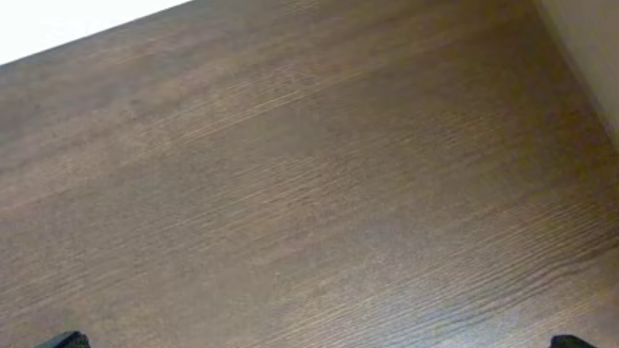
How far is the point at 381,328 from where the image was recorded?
1.428 feet

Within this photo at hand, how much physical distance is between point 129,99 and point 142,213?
0.12 metres

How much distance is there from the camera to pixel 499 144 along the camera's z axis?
0.49 metres

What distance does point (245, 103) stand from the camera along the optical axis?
48.3 centimetres

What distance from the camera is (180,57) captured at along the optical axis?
1.611 ft

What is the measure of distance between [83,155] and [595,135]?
0.53m

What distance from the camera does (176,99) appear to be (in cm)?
47.9

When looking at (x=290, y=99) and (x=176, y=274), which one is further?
(x=290, y=99)

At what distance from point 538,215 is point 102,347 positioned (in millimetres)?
436

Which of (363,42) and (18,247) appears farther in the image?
(363,42)

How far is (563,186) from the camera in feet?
1.58

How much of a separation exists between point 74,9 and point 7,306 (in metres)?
0.28

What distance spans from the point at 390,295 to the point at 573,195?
0.22m

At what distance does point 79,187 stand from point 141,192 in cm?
5.9

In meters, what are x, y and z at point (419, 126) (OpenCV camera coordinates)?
(0.114, -0.049, 0.487)

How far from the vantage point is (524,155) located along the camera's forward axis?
1.595 feet

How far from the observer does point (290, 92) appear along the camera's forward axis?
489 mm

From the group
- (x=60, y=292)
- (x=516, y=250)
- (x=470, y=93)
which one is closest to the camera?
(x=60, y=292)

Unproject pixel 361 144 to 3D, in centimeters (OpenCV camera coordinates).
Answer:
(5.3, -3.0, 47.9)

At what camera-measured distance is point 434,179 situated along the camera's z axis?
0.47 metres

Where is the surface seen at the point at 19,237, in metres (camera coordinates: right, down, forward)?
(-0.270, 0.059, 0.437)

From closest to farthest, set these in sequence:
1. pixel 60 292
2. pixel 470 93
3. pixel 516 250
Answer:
pixel 60 292, pixel 516 250, pixel 470 93
